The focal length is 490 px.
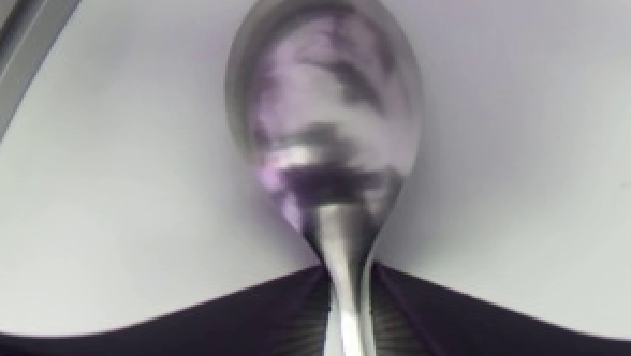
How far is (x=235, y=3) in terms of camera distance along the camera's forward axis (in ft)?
0.368

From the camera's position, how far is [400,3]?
0.370 ft

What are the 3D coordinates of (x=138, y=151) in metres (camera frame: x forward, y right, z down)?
(0.114, -0.044, -0.006)

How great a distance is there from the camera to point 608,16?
0.114 m

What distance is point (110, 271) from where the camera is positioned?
4.59 inches

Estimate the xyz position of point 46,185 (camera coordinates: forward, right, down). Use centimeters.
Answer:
(11.5, -7.1, 0.3)

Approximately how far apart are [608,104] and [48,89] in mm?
150

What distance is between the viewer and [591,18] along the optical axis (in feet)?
0.373

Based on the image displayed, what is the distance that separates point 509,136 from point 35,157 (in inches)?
4.85

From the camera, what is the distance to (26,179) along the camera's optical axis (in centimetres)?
11.5

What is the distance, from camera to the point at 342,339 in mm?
109

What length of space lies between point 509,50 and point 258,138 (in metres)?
0.067

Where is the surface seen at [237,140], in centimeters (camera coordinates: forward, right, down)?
(10.5, -1.7, -0.8)

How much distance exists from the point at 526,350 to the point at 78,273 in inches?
4.32

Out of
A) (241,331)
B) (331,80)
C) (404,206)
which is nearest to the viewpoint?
(241,331)

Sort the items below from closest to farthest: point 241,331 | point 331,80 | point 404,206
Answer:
point 241,331
point 331,80
point 404,206

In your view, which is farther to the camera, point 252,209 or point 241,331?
point 252,209

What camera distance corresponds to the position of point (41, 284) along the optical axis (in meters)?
0.117

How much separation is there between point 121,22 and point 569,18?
11.8 centimetres

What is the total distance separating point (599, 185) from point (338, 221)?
0.074m

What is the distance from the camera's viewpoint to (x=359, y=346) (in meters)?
0.107
